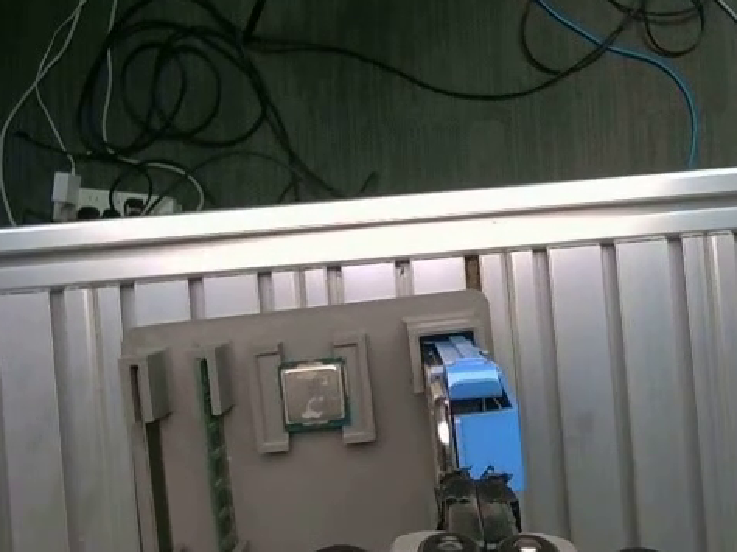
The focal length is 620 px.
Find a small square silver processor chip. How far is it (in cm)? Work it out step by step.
Location: (313, 386)
Edges: (311, 362), (317, 430)
Size in the image = √((317 - 311)² + (430 - 362)²) = 68 px
Physical size ≈ 3.7 cm
Distance = focal length × physical size / size in the image = 620 × 3.7 / 68 = 33.7 cm
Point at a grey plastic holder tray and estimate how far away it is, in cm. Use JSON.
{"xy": [305, 492], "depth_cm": 34.1}
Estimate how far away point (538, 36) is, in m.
1.20
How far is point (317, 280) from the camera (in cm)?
35.2
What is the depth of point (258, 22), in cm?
118.7
